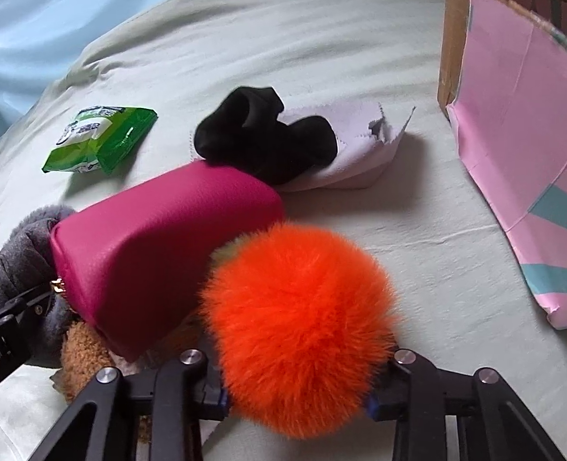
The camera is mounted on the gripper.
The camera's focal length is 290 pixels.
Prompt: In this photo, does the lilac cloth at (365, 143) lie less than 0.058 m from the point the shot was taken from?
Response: No.

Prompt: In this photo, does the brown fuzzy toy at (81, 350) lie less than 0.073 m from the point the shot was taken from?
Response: No.

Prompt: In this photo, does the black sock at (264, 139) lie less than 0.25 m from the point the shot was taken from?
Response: Yes.

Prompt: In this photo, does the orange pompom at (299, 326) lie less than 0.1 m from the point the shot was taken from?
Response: Yes.

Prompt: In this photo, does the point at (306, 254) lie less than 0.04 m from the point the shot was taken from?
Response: No.

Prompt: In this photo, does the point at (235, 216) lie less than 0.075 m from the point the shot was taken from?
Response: No.

